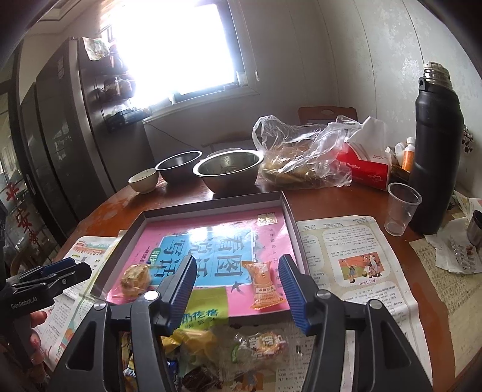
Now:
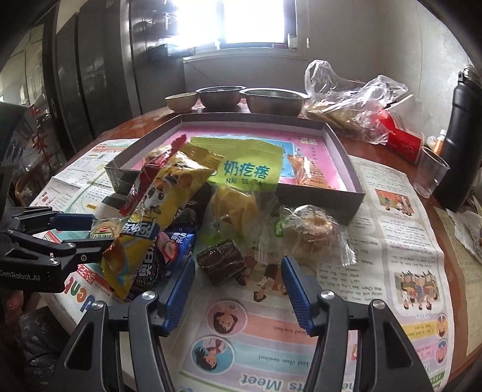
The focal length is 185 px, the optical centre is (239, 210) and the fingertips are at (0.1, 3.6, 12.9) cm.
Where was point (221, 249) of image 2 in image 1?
[196, 377]
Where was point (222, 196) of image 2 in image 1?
[185, 342]
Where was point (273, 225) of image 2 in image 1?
[231, 352]
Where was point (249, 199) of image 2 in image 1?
[206, 339]
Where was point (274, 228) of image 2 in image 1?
[231, 356]
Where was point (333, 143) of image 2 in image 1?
[290, 219]
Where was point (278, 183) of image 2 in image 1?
[229, 317]
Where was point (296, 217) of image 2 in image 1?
[245, 348]
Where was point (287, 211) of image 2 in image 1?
[239, 341]
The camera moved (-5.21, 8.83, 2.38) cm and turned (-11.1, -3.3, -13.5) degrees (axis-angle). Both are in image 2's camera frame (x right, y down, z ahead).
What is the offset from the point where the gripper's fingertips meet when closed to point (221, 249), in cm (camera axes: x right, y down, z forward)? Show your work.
In image 1: (196, 377)
Lens distortion: too large to triangulate
Depth ≈ 12.4 cm
Right of the camera = (x − centre x) × depth / focal length = (221 − 239) × 12.4 / 185 = -1.2 cm
Down from the camera = (y − centre y) × depth / focal length = (249 − 210) × 12.4 / 185 = 2.6 cm
Offset = (right, down, depth) − fingertips = (-1.2, 2.6, 12.4) − (0.1, 3.6, 12.9) = (-1.3, -1.0, -0.5) cm
Between the fingers? maybe
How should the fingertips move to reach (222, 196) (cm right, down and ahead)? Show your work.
In image 1: (185, 342)
Lens distortion: too large to triangulate
Depth ≈ 13.3 cm
Right of the camera = (x − centre x) × depth / focal length = (222 − 239) × 13.3 / 185 = -1.2 cm
Down from the camera = (y − centre y) × depth / focal length = (196 − 210) × 13.3 / 185 = -1.0 cm
Offset = (right, down, depth) − fingertips = (-1.2, -1.0, 13.3) − (0.1, 3.6, 12.9) = (-1.3, -4.6, 0.4) cm
Between the fingers? no
